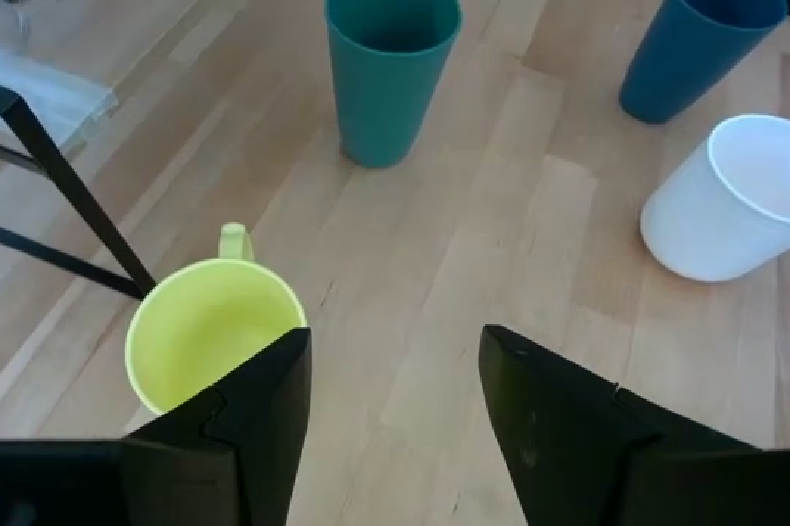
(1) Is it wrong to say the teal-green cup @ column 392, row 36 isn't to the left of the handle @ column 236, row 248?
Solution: No.
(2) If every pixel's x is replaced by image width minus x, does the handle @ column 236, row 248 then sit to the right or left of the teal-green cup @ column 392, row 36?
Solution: Right.
